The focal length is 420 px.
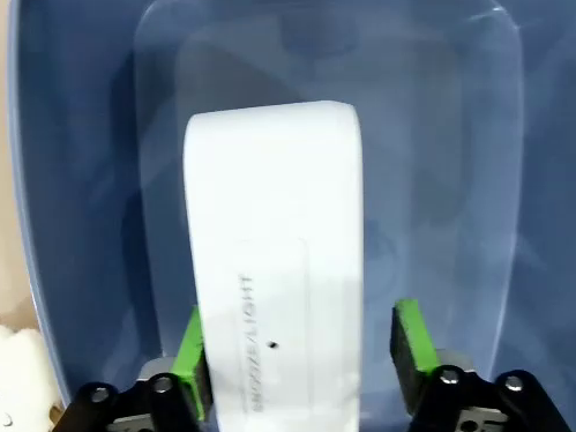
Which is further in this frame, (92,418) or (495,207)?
(495,207)

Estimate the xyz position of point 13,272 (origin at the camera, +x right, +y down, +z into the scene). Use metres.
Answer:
(-0.152, 0.032, 0.196)

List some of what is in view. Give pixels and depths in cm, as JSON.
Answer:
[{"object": "white digital clock", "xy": [274, 270], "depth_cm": 11.0}, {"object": "basket", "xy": [70, 154], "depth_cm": 11.7}]

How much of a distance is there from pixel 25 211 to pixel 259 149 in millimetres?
64

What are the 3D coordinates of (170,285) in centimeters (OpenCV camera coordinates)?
(-5.5, 3.3, 19.0)

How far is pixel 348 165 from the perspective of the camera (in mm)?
106

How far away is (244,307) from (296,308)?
0.014 meters

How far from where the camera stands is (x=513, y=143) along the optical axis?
18.1 centimetres

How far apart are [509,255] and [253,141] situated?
159 mm

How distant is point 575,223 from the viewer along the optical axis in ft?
0.473

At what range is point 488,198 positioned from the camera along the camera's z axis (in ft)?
0.616

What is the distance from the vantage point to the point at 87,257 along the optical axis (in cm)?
12.8

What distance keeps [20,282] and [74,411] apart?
144mm

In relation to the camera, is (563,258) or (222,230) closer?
(222,230)

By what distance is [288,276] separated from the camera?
111 mm

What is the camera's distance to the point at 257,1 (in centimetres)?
16.2

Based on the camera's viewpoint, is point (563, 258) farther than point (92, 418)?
Yes

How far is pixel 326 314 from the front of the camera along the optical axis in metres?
0.114
